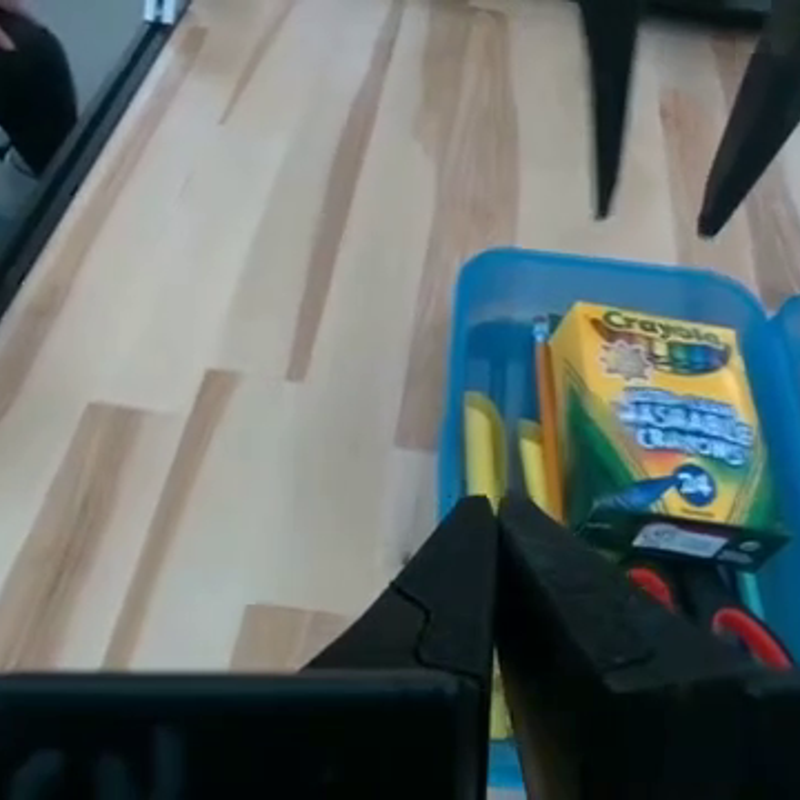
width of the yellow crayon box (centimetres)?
roughly 7.3 cm

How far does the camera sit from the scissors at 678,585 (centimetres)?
25.7 cm, roughly.

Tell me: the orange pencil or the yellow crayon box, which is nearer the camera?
Pretty sure it's the yellow crayon box.

